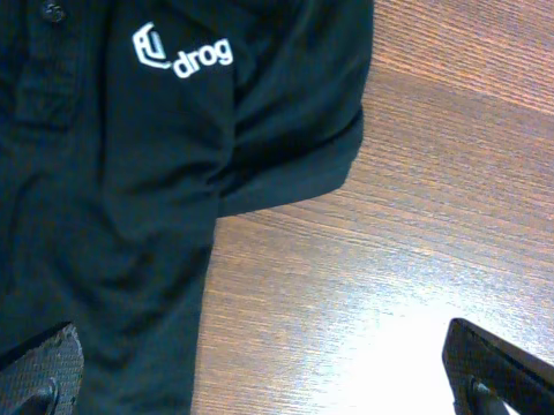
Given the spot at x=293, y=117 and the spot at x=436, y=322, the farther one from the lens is the spot at x=436, y=322.
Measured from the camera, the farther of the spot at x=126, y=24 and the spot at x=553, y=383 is the spot at x=126, y=24.
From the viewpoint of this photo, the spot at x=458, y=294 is 25 centimetres away.
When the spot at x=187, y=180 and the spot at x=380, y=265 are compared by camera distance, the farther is the spot at x=380, y=265.
